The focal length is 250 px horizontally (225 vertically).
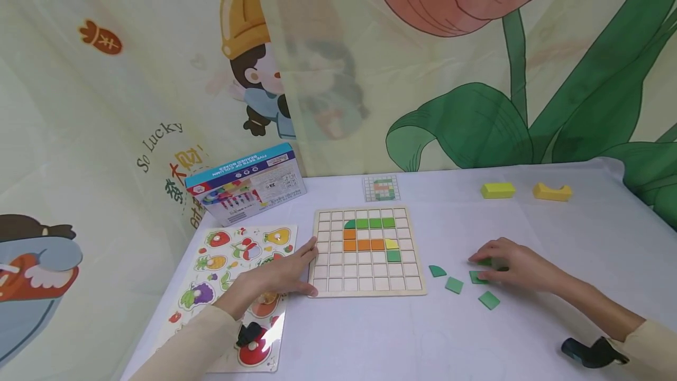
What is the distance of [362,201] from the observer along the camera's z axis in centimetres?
61.9

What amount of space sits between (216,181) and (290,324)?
32.7cm

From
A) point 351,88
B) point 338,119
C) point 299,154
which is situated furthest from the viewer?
point 299,154

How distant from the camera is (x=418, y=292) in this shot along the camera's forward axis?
454 millimetres

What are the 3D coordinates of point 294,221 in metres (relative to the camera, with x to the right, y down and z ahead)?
(-0.108, 0.081, 0.589)

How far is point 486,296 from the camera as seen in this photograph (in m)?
0.437

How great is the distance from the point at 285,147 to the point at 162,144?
326mm

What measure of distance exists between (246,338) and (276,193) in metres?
0.327

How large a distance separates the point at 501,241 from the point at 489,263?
0.060 m

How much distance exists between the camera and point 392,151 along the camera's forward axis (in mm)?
614

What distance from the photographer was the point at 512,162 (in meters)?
0.637

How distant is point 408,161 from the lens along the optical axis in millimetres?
640

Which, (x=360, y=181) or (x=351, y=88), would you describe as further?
(x=360, y=181)

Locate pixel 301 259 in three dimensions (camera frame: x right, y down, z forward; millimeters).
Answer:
(-70, 140, 459)

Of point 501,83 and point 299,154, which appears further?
point 299,154

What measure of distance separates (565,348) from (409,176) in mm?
444

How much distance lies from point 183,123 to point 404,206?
57.9 centimetres

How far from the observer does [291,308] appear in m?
0.453

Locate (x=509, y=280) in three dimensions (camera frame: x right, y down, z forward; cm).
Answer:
(27.7, 16.2, 40.6)

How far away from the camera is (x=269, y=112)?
1.784ft

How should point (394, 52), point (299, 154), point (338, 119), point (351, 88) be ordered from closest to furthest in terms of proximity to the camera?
point (394, 52) < point (351, 88) < point (338, 119) < point (299, 154)

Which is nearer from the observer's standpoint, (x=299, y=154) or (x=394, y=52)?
(x=394, y=52)

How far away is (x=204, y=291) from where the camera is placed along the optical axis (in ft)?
1.596
